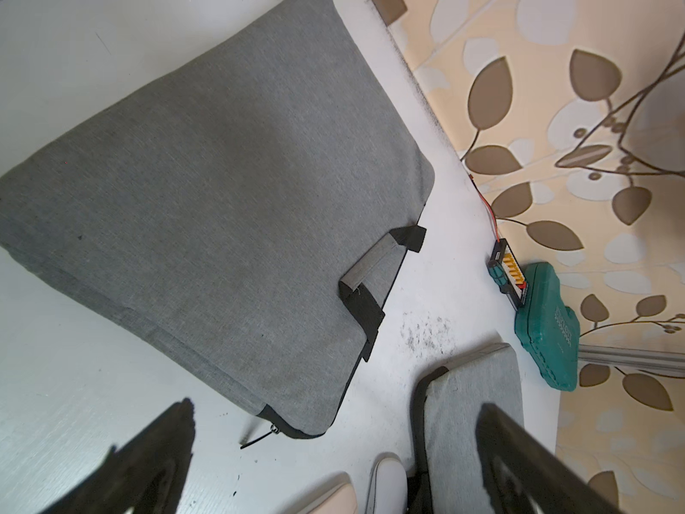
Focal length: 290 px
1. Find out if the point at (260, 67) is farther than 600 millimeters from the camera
nope
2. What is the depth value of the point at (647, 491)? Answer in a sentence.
The point at (647, 491) appears at a camera distance of 638 millimeters.
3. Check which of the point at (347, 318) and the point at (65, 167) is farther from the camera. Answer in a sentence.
Of the point at (347, 318) and the point at (65, 167), the more remote from the camera is the point at (347, 318).
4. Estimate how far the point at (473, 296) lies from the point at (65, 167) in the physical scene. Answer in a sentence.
Taking depth into account, the point at (65, 167) and the point at (473, 296) are 576 millimeters apart.
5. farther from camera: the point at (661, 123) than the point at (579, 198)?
nope
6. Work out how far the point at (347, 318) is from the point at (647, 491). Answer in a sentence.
The distance of the point at (347, 318) from the point at (647, 491) is about 840 millimeters.
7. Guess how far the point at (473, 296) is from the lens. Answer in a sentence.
The point at (473, 296) has a depth from the camera of 549 millimeters.
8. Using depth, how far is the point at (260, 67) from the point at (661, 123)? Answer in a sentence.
The distance from the point at (260, 67) to the point at (661, 123) is 565 millimeters.
